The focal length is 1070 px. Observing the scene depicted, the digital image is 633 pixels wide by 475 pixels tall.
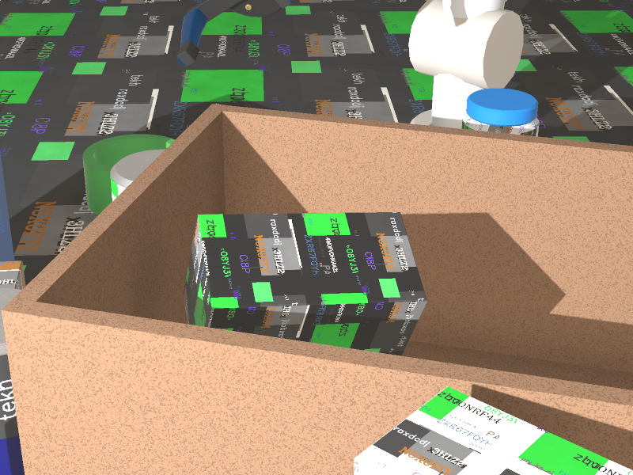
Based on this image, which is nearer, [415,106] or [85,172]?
[85,172]

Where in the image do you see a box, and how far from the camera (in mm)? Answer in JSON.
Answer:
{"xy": [306, 278], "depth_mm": 604}

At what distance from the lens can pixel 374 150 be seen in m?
0.74

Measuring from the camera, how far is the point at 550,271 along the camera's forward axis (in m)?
0.75

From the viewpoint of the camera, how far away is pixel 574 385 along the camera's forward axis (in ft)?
1.51

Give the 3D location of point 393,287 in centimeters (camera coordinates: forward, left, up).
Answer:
(61.3, -4.4, -2.9)

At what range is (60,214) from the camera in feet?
3.27

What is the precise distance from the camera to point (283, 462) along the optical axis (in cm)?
51.0

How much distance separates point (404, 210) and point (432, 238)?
0.094 feet

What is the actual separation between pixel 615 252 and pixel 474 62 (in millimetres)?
360

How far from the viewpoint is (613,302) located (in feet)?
2.45

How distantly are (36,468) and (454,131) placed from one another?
0.35 m

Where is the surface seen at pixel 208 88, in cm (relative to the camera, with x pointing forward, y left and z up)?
(131.8, 13.3, 18.3)

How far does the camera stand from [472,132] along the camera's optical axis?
72.6cm

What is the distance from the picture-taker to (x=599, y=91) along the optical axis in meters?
1.32

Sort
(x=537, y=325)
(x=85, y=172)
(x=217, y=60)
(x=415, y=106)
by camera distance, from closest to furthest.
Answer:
1. (x=537, y=325)
2. (x=85, y=172)
3. (x=415, y=106)
4. (x=217, y=60)

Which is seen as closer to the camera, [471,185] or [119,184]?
[471,185]

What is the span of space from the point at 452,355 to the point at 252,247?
236 millimetres
